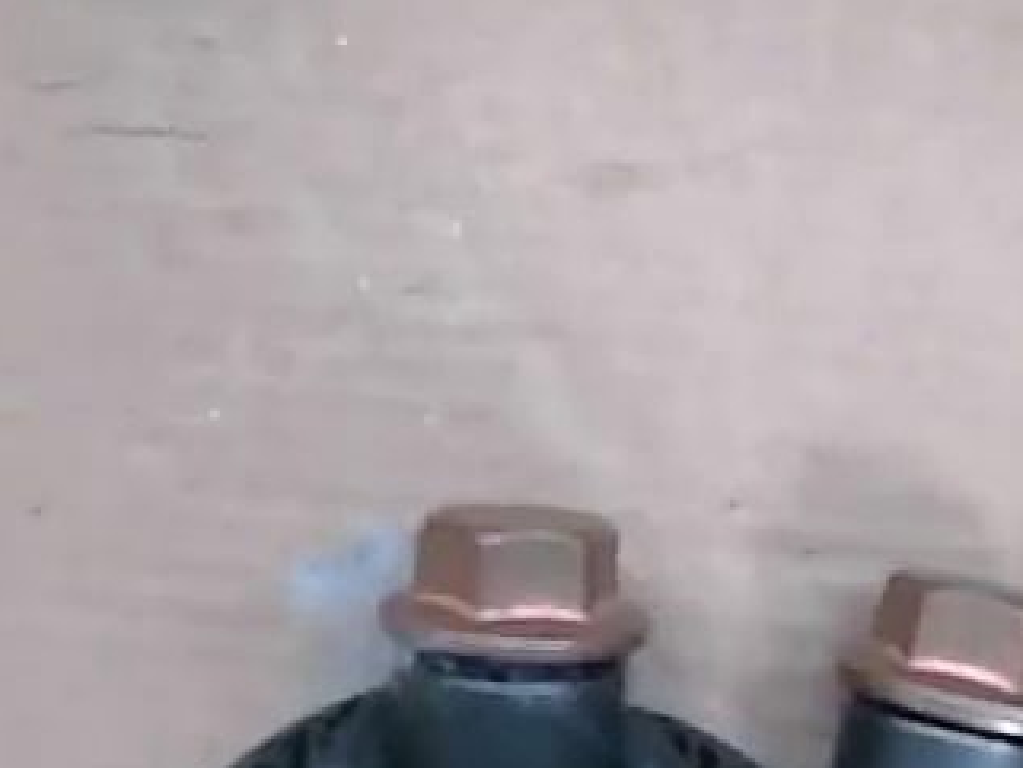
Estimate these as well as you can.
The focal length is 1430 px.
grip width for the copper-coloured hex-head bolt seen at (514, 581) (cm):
1.6
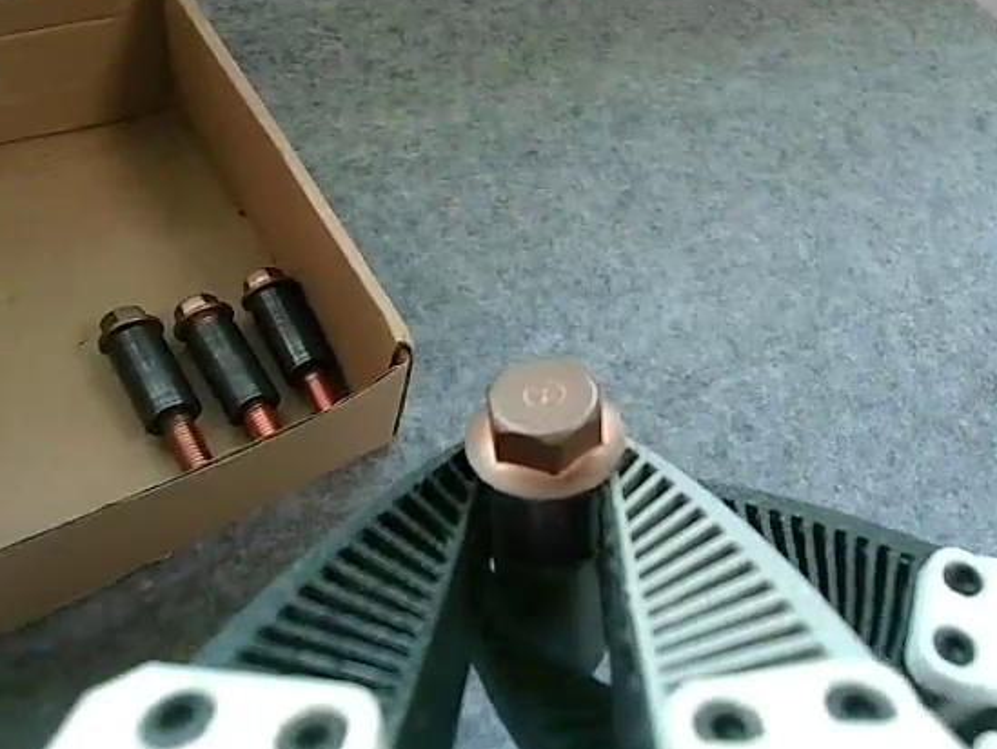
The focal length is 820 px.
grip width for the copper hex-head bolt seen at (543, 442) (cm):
2.0
